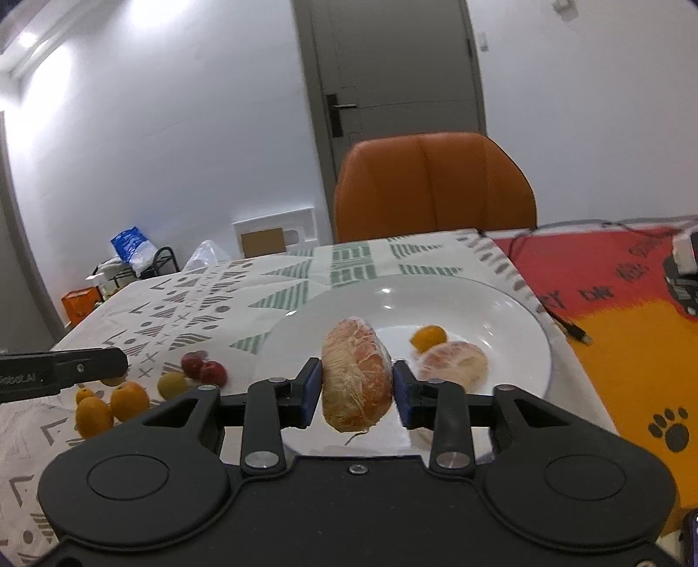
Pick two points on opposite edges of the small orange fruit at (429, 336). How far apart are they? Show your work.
True size ≈ 2.7 cm
Opposite edges: (412, 345), (443, 329)
Size in pixels = √((443 - 412)² + (345 - 329)²) = 35 px
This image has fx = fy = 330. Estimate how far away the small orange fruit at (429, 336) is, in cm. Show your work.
Distance from the camera = focal length × true size / size in pixels = 330 × 2.7 / 35 = 25.5 cm
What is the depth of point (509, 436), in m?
0.064
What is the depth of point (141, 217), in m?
1.686
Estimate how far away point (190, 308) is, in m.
0.395
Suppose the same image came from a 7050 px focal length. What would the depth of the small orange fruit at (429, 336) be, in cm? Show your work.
Distance from the camera = focal length × true size / size in pixels = 7050 × 2.7 / 35 = 543.9 cm
